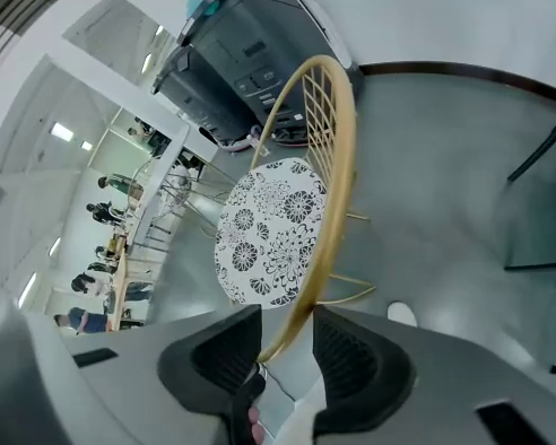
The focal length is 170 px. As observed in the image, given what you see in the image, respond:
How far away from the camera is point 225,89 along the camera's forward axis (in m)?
1.08

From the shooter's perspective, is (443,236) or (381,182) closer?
(443,236)

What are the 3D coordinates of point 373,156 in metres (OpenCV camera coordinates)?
(0.524, -0.368, 0.831)

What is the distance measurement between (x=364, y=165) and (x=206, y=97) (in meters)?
1.22

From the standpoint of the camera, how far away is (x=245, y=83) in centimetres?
80.5

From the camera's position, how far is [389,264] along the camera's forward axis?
0.64 metres

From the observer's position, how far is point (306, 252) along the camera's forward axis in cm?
35.0

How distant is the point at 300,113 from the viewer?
90.8 cm

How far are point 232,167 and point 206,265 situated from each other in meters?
0.97

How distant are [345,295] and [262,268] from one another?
19.75 inches

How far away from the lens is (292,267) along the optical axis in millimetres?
364

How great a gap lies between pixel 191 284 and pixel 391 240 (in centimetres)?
166.2

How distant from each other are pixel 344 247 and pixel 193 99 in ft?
4.90

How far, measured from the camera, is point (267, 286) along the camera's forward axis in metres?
0.38

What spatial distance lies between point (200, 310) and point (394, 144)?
6.082 feet

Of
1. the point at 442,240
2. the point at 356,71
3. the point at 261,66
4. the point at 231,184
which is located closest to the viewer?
the point at 442,240

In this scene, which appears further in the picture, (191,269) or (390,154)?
(191,269)

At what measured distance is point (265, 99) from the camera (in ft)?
2.94

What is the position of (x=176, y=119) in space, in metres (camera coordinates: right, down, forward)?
(-1.089, -1.096, 1.532)

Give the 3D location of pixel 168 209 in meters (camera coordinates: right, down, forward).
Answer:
(-0.741, -0.088, 1.064)

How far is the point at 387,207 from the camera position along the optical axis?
720 mm

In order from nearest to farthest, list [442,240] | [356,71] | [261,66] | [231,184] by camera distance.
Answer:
[442,240], [261,66], [356,71], [231,184]

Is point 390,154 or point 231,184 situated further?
point 231,184
